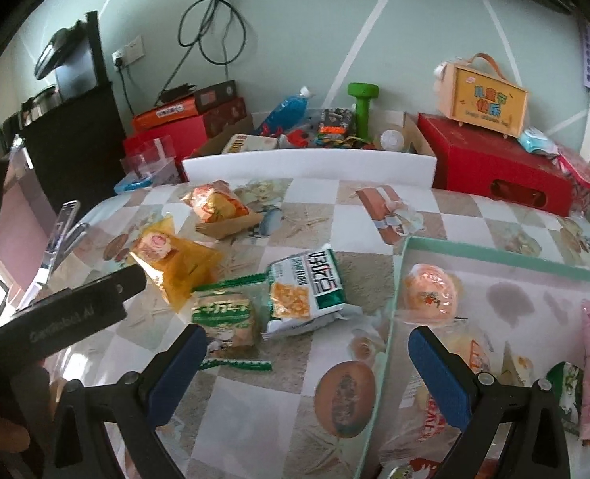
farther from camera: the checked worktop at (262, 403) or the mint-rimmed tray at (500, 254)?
the mint-rimmed tray
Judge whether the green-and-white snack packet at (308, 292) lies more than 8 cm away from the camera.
yes
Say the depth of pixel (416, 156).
29.4 cm
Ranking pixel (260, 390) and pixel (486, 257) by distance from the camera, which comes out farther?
pixel (486, 257)
